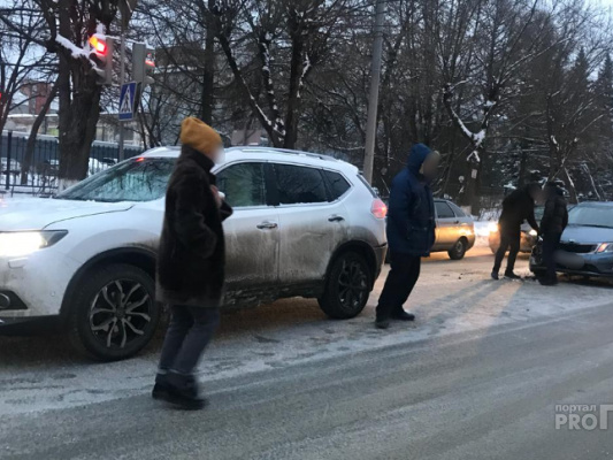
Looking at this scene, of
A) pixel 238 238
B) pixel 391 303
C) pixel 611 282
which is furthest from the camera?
pixel 611 282

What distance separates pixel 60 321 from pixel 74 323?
10 cm

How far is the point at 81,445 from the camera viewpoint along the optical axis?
376cm

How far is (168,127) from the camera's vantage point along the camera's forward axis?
1142 inches

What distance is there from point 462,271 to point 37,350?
8788 mm

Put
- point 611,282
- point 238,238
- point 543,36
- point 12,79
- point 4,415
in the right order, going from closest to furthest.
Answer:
point 4,415, point 238,238, point 611,282, point 543,36, point 12,79

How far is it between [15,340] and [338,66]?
53.1 feet

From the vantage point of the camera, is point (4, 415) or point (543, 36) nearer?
point (4, 415)

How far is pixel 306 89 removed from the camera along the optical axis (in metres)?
20.0

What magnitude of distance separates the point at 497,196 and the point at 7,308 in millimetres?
34638

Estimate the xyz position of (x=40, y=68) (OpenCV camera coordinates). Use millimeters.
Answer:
(-10830, -6606, 26731)

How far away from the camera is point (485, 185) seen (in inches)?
1699

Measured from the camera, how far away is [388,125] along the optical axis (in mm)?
27130

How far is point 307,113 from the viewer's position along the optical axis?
23.2 meters

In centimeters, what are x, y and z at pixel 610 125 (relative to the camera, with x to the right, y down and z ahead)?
(1797, -617, 3663)

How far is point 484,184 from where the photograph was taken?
1720 inches

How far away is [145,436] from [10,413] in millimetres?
952

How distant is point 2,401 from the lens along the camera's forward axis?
437 centimetres

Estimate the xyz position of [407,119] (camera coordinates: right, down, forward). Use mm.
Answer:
(4386, -4807, 27326)

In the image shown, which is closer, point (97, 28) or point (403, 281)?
point (403, 281)

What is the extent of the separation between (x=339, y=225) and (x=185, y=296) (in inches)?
113

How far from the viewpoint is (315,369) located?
17.8ft

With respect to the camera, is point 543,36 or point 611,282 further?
point 543,36
